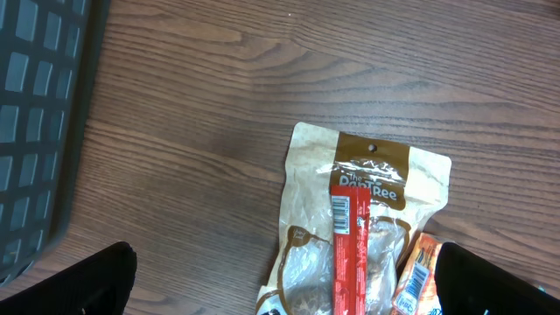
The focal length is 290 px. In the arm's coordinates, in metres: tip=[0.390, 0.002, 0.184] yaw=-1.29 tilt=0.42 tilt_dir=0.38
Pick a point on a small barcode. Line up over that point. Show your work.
Small barcode: pixel (341, 200)
Where the gripper would land: (288, 185)
Error right in the picture ≈ 0.047 m
Error up in the picture ≈ -0.009 m
Picture right, in the arm's axes = (cos(yaw), sin(yaw)) = (cos(-1.29), sin(-1.29)) = (0.277, -0.961)
Picture up, in the arm's axes = (-sin(yaw), cos(yaw)) = (0.961, 0.277)
Move = error right × picture right + error up × picture up = 0.047 × (0.277, -0.961) + (-0.009) × (0.961, 0.277) = (0.004, -0.048) m
New position = tip + move = (0.390, 0.002) + (0.004, -0.048) = (0.394, -0.046) m
Length of the move = √(0.004² + (-0.048)²) = 0.048 m
Lined up to begin with (within 0.02 m)? 0.048 ≥ 0.02, so no
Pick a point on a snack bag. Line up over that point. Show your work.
Snack bag: pixel (333, 158)
Where the gripper would land: (288, 185)
Error right in the picture ≈ 0.042 m
Error up in the picture ≈ 0.027 m
Picture right, in the arm's axes = (cos(yaw), sin(yaw)) = (cos(-1.29), sin(-1.29)) = (0.277, -0.961)
Picture up, in the arm's axes = (-sin(yaw), cos(yaw)) = (0.961, 0.277)
Move = error right × picture right + error up × picture up = 0.042 × (0.277, -0.961) + 0.027 × (0.961, 0.277) = (0.038, -0.033) m
New position = tip + move = (0.390, 0.002) + (0.038, -0.033) = (0.428, -0.031) m
Length of the move = √(0.038² + (-0.033)²) = 0.050 m
Lined up to begin with (within 0.02 m)? 0.050 ≥ 0.02, so no
